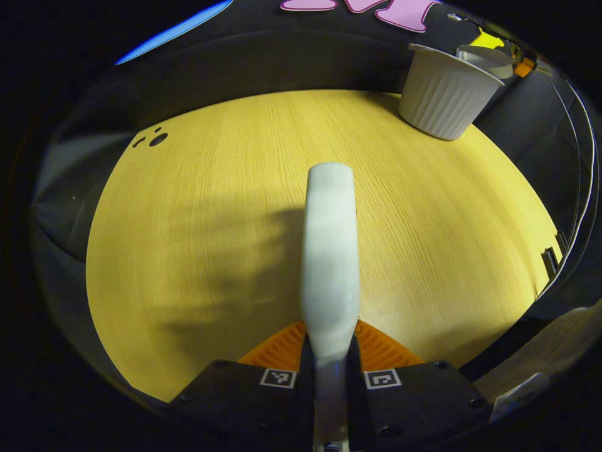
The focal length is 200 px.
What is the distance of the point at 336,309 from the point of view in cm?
10.1

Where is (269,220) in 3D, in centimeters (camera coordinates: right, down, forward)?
(-3.8, -0.8, 23.9)

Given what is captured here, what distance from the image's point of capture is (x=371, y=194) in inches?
9.95

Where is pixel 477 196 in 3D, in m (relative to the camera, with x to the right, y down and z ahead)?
(0.314, -0.064, 0.254)

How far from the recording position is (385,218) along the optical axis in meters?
0.23

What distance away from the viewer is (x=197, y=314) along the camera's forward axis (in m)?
0.19

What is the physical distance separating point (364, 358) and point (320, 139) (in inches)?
13.30

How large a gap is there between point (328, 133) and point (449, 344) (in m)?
0.41

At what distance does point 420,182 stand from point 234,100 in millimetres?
485

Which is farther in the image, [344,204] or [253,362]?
[344,204]

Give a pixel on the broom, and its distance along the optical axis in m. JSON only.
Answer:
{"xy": [330, 251], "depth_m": 0.115}

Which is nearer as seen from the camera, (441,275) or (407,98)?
(441,275)

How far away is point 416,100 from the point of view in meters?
0.29

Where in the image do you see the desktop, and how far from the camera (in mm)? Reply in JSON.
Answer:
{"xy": [191, 238], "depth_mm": 230}

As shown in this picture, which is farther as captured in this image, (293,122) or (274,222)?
(293,122)

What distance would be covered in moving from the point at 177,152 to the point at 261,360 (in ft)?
1.30

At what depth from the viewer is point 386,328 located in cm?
17.2

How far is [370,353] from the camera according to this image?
8.9cm

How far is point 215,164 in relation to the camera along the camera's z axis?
289mm
